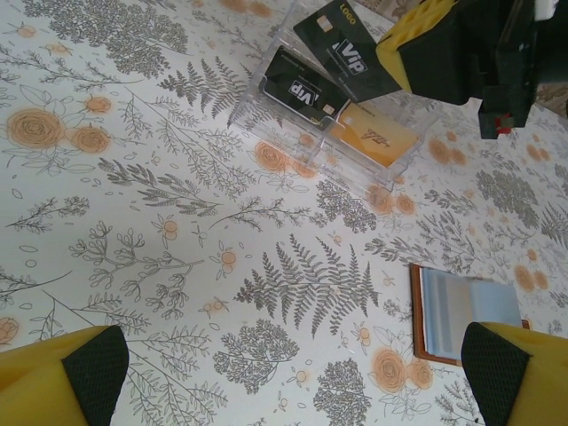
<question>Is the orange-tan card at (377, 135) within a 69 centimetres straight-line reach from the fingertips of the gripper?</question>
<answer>yes</answer>
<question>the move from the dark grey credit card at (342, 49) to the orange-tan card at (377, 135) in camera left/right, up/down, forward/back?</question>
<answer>right by 6.0 centimetres, down by 3.8 centimetres, forward by 12.6 centimetres</answer>
